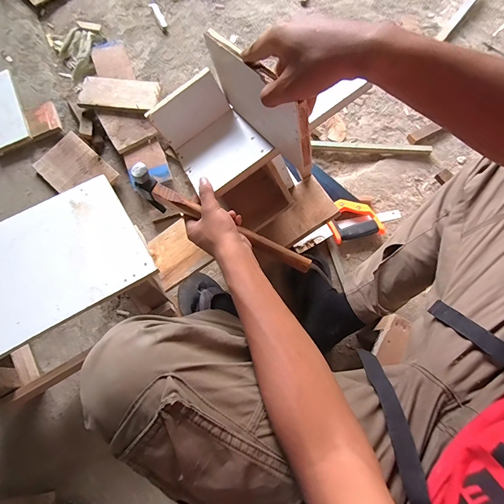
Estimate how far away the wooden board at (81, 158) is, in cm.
84.9
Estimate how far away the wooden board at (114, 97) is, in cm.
89.9
